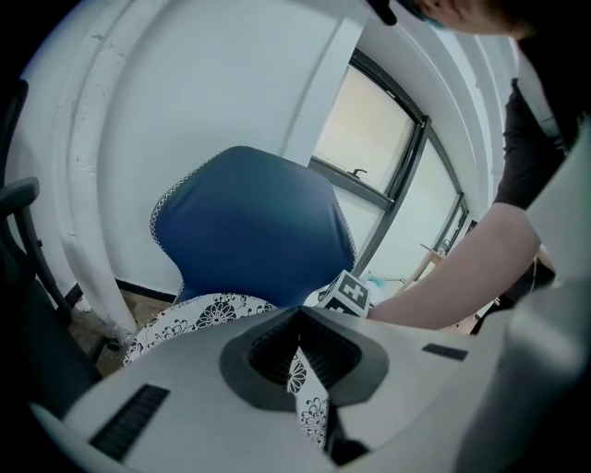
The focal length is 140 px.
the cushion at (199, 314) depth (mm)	259
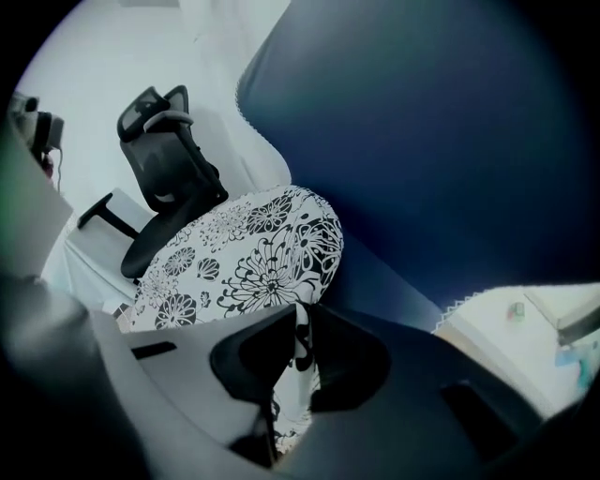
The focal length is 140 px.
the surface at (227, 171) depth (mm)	832
